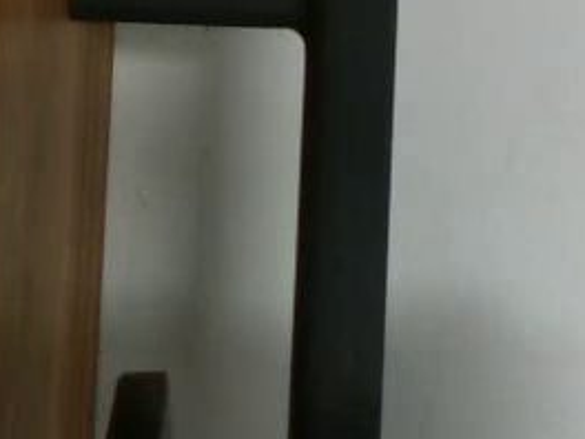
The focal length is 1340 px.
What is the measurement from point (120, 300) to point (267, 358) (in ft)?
0.107

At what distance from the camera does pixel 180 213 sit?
0.276m

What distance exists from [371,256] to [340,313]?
11 millimetres

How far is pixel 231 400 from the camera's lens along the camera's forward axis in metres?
0.274

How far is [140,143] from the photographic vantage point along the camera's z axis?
0.278 m

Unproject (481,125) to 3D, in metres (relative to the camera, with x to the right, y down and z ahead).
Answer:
(0.039, -0.019, 0.278)

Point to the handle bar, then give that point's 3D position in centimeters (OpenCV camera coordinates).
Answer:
[342, 154], at (0.8, -1.0, 21.4)

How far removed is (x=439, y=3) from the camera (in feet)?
0.917

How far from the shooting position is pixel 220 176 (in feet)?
0.909

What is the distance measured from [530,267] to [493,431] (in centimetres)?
3.4

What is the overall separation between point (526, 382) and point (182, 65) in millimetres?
96

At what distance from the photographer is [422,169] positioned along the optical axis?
0.278 metres

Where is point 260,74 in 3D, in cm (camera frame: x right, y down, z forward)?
(-0.7, -3.0, 27.9)

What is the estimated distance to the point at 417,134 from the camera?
278mm

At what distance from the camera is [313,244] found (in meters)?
0.214
